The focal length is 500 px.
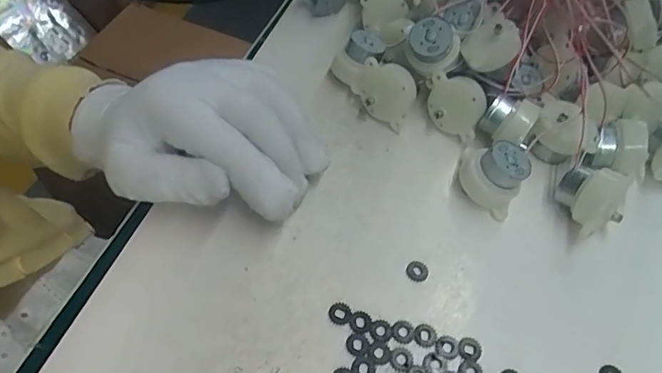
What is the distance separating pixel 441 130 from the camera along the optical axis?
300 millimetres

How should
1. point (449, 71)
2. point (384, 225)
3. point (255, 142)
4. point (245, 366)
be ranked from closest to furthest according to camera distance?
point (245, 366) → point (255, 142) → point (384, 225) → point (449, 71)

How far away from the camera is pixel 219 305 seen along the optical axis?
0.227m

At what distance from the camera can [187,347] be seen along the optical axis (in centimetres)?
21.5

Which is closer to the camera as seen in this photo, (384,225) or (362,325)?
(362,325)

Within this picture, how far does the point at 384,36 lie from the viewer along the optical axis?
31.3 centimetres

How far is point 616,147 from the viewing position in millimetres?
284

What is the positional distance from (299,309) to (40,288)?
20.9cm

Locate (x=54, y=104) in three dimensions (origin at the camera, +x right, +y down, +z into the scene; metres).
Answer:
(-0.172, -0.051, 0.309)

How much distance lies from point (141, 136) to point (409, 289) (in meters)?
0.150

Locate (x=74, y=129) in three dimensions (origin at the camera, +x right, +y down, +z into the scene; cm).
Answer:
(-15.1, -3.3, 29.3)

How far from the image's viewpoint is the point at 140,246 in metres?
0.236

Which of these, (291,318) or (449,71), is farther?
(449,71)

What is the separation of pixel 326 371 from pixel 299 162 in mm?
102

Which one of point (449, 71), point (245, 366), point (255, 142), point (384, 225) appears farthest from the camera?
point (449, 71)

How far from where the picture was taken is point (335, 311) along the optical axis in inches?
9.11

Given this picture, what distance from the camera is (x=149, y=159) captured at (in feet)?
0.776

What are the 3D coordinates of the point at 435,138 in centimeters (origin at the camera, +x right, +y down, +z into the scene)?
(6.4, -2.9, 30.2)

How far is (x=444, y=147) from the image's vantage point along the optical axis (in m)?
0.299

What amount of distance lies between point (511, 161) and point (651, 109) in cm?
10.9

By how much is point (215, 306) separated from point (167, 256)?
3.5 cm

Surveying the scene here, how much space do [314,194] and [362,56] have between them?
0.091 meters

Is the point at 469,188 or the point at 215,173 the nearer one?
the point at 215,173
